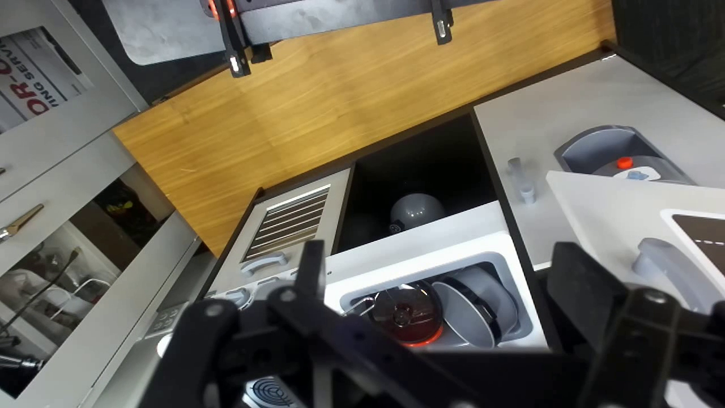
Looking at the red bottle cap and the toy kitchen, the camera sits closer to the red bottle cap.
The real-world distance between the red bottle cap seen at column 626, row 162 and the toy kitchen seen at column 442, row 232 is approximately 24.9 centimetres.
